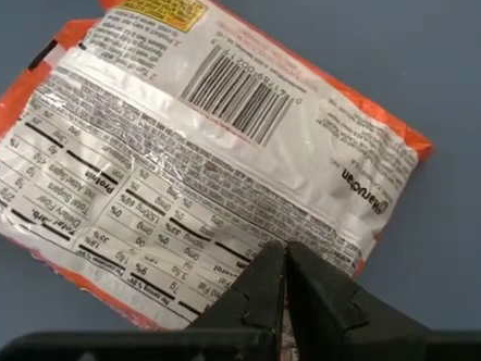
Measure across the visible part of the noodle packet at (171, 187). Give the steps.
Physical size: about 9.7 cm
Edge pixels: (101, 299), (267, 37)
Apparent size = sqrt((267 - 101)^2 + (299 - 37)^2) = 310 px
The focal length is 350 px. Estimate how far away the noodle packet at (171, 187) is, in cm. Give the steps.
Depth = focal length * physical size / apparent size = 350 * 9.7 / 310 = 11.0 cm
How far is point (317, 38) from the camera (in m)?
0.145
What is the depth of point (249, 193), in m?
0.105
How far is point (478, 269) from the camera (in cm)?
12.9
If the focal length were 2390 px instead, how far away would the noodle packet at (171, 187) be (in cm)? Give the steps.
Depth = focal length * physical size / apparent size = 2390 * 9.7 / 310 = 74.8 cm
